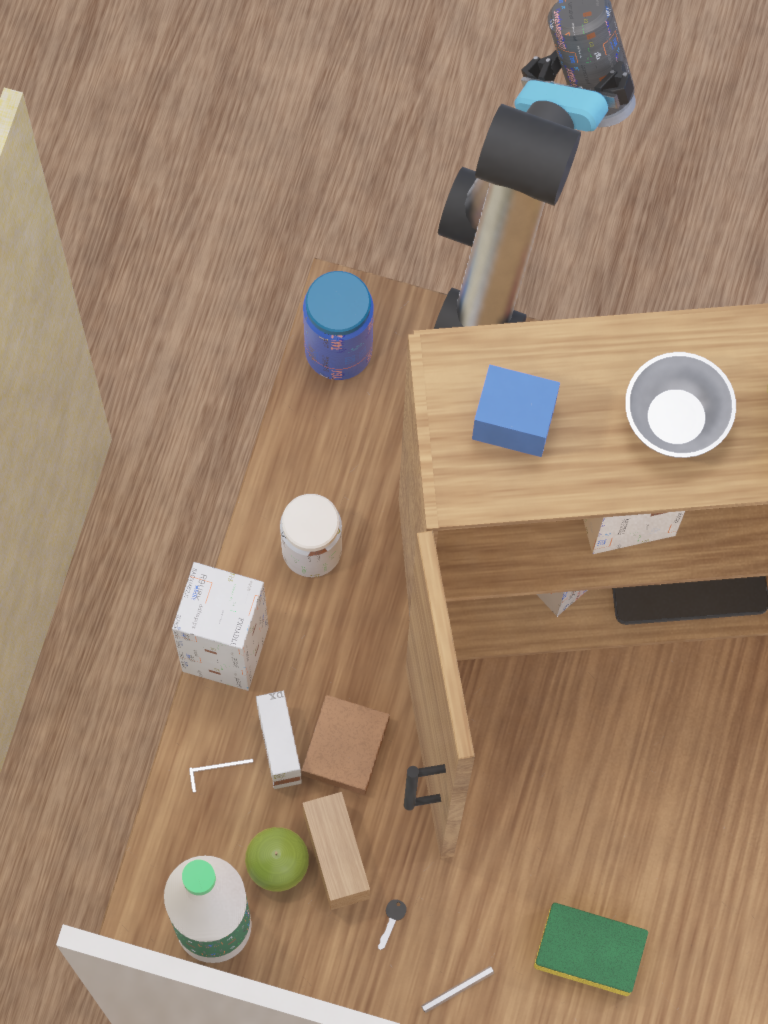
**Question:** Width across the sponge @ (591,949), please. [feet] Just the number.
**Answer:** 0.2

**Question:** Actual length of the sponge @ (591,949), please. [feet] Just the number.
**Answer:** 0.3

